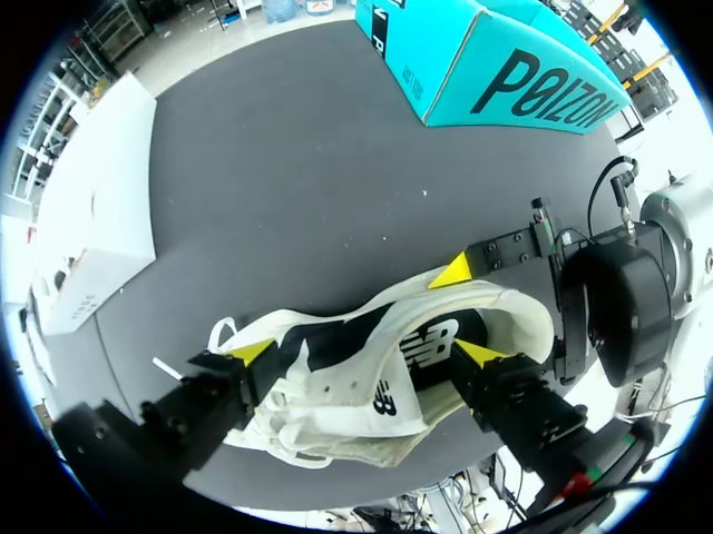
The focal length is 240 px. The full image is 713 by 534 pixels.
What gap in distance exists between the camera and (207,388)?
0.056 meters

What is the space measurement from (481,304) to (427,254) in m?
0.095

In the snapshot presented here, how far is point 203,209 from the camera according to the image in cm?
19.9

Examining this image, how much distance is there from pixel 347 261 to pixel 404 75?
0.221 metres

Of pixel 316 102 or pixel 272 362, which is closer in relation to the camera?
pixel 272 362

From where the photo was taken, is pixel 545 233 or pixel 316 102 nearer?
pixel 545 233

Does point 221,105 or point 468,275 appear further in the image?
point 221,105

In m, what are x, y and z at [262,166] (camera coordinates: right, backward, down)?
(-0.099, -0.206, -0.096)

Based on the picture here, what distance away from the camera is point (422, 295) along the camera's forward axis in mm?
146

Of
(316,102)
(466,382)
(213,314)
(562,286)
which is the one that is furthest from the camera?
(316,102)

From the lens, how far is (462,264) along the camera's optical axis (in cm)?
14.6

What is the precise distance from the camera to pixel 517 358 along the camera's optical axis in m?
0.063

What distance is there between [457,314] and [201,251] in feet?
0.788

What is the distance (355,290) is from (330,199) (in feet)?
0.279

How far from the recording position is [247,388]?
0.228 feet

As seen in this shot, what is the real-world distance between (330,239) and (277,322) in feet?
0.276

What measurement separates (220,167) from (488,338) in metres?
0.299

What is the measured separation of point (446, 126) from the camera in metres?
0.223

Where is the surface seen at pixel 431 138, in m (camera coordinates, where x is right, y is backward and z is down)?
(0.075, -0.220, -0.133)

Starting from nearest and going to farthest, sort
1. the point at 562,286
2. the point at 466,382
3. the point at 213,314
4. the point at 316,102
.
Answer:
1. the point at 466,382
2. the point at 562,286
3. the point at 213,314
4. the point at 316,102

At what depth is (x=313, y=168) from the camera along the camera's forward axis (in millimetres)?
209

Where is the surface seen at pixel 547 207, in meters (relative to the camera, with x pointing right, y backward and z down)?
(0.120, -0.114, -0.035)

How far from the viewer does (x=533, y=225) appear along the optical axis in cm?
11.9
